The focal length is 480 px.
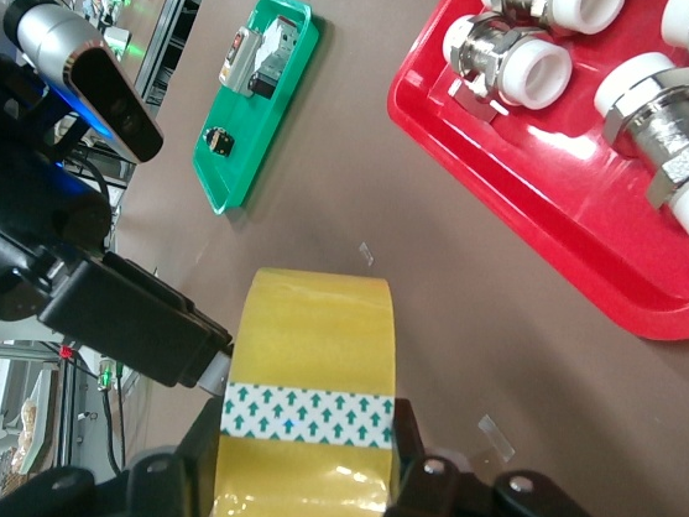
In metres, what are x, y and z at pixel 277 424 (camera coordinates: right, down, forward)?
(-0.019, 0.047, 0.135)

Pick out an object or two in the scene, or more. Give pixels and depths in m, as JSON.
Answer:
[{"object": "tape", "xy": [309, 361], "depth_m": 0.142}]

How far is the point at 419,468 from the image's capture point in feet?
0.376

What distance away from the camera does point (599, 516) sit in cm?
25.6

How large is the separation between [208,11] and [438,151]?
3.518ft

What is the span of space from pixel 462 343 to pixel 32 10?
31.3 centimetres

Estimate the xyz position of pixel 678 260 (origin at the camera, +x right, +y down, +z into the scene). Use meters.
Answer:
(0.173, 0.001, 0.246)

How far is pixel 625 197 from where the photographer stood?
0.277m

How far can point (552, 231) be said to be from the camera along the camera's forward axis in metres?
0.287

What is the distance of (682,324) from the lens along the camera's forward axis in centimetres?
21.8

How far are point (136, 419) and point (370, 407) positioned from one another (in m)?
0.919

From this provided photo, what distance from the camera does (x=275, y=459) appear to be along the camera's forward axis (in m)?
0.133

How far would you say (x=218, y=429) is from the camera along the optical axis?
0.453ft

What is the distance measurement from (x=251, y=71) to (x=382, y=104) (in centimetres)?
34.0

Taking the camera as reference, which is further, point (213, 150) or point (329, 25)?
point (213, 150)

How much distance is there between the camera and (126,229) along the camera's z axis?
1.393m

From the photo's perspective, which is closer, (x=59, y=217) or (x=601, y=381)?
(x=59, y=217)

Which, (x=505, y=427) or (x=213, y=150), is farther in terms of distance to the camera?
(x=213, y=150)
